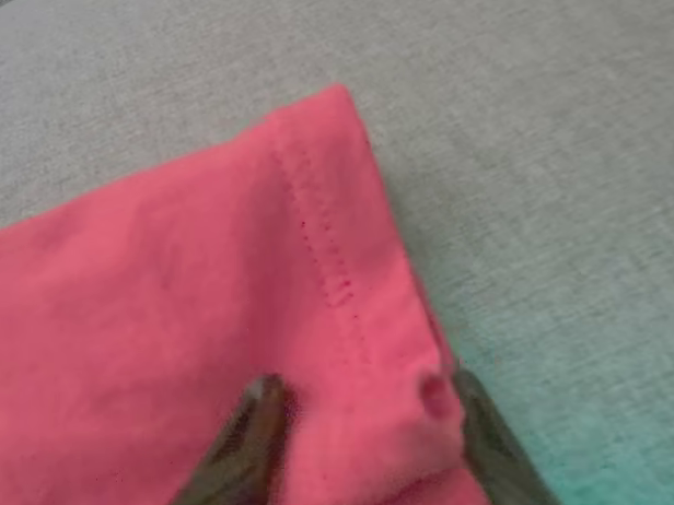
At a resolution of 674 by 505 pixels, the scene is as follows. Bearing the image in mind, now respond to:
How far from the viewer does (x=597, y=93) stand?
13.0 centimetres

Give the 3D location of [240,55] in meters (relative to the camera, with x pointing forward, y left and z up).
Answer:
(0.176, 0.029, 0.058)

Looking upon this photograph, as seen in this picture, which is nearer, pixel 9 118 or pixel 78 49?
pixel 9 118

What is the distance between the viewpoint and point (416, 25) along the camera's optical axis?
164 mm

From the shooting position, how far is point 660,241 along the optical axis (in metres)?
0.103

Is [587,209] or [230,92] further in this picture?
[230,92]

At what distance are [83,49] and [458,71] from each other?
0.138 m

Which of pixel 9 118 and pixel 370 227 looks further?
pixel 9 118

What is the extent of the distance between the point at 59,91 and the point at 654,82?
17.6 centimetres

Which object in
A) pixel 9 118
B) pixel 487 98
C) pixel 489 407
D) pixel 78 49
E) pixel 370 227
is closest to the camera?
pixel 489 407

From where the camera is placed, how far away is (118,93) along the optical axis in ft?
0.589

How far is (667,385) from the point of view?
3.38 inches

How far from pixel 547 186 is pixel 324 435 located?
2.80 inches

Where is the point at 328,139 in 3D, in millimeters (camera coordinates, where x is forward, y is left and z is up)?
(114, 2, 22)

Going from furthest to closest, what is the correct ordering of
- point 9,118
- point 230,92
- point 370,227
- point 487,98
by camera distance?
point 9,118
point 230,92
point 487,98
point 370,227

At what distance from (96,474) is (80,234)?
0.173 ft

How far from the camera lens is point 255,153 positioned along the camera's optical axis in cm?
11.4

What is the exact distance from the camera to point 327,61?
0.162 m

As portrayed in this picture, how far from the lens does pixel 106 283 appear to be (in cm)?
11.0

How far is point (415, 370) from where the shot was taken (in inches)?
3.57

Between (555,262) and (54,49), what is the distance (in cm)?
19.8

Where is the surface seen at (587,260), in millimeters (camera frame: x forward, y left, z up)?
(104, -48, -2)

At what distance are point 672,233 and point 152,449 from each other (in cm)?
10.5
